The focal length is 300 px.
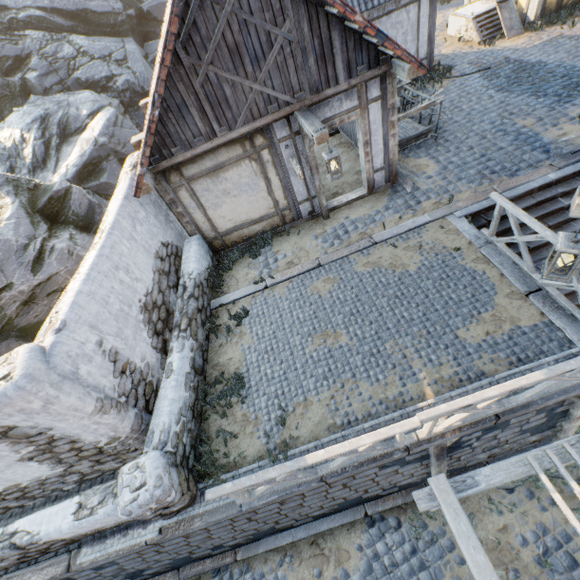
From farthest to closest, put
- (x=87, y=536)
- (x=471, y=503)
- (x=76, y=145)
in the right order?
(x=76, y=145)
(x=471, y=503)
(x=87, y=536)

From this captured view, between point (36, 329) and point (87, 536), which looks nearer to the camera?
point (87, 536)

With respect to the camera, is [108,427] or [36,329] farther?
[36,329]

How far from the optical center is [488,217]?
719cm

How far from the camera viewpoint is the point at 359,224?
316 inches

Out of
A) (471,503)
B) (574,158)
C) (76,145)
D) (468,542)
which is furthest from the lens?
(76,145)

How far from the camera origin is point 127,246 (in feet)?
19.4

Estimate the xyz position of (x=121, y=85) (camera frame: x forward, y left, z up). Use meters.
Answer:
(16.59, 9.31, 11.31)

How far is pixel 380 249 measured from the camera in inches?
289

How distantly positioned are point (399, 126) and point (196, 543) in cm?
1256

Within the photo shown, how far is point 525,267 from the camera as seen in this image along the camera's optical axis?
5805mm

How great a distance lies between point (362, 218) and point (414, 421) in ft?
18.1

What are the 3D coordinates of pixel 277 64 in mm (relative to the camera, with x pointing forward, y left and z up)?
(5595, 232, 4201)

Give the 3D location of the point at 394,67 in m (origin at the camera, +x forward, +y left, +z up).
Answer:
(6.03, -2.08, 4.43)

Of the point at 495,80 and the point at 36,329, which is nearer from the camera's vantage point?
the point at 36,329

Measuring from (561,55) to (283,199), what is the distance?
35.3 ft

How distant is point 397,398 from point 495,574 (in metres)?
2.33

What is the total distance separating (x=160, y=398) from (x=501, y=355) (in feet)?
19.6

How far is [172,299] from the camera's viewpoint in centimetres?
695

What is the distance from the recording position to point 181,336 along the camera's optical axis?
20.5 ft

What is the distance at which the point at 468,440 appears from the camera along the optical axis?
18.9ft

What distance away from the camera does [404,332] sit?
5922 millimetres

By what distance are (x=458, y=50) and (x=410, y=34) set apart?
10.6ft
